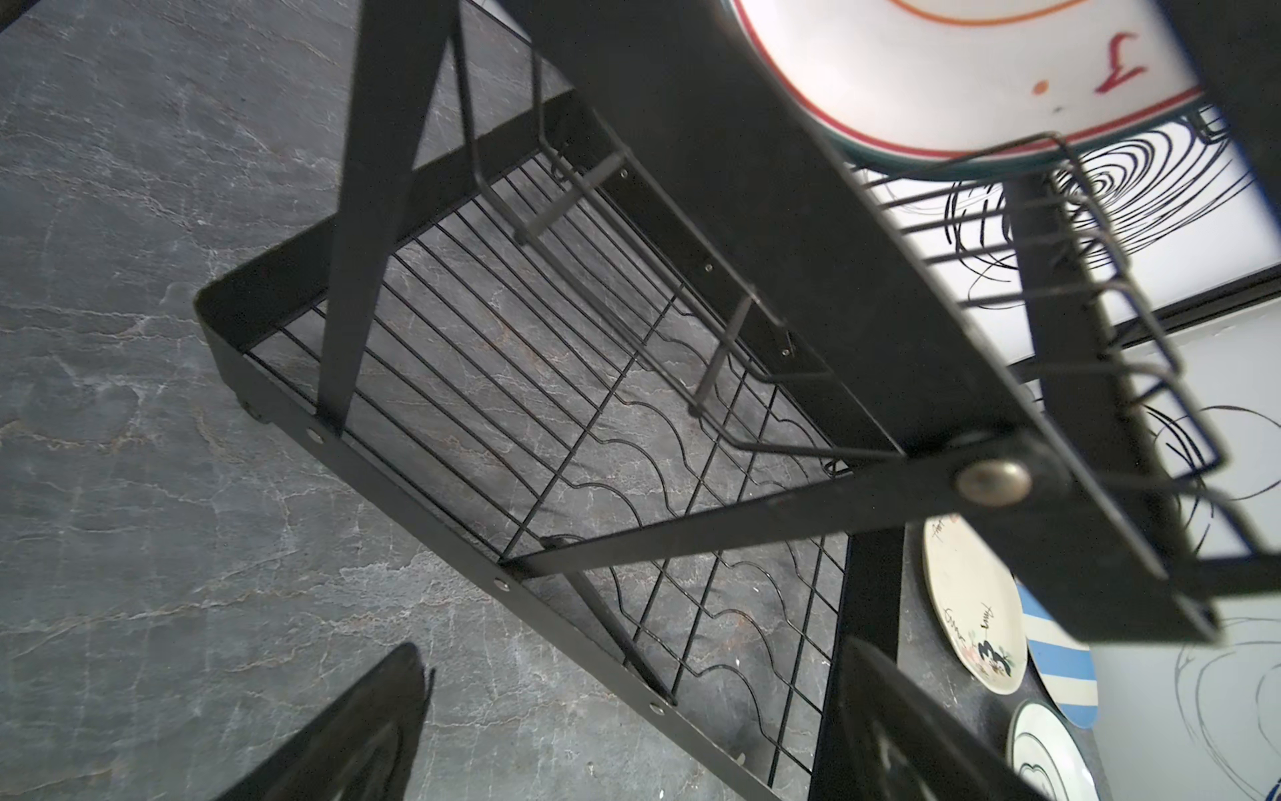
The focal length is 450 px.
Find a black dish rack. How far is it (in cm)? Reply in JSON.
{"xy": [611, 340], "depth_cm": 35.0}
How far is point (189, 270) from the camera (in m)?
0.22
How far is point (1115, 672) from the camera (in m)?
0.62
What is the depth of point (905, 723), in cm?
7.2
